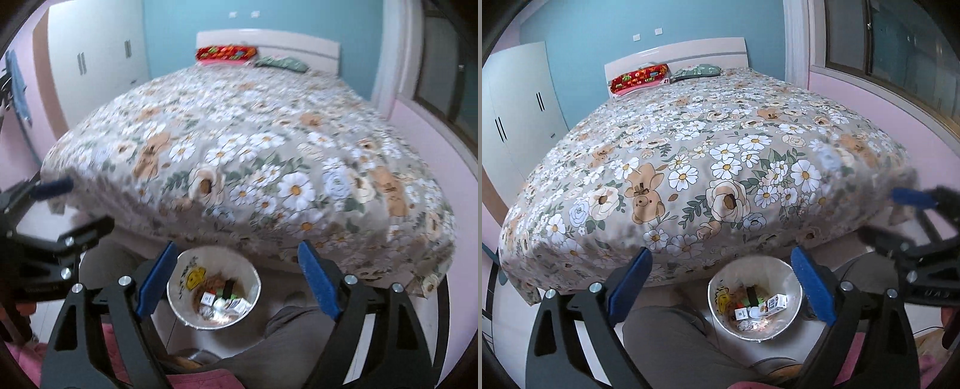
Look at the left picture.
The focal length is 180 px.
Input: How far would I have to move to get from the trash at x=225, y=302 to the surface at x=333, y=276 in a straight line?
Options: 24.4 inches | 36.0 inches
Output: 24.4 inches
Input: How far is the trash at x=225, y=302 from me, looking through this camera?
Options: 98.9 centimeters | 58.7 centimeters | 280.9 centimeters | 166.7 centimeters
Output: 58.7 centimeters
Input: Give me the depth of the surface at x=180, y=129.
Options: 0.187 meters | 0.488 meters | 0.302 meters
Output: 0.488 meters
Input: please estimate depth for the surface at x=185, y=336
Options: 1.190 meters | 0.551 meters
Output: 0.551 meters
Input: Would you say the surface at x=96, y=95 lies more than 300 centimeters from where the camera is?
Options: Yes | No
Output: No
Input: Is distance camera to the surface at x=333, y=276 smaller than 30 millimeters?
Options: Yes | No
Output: No
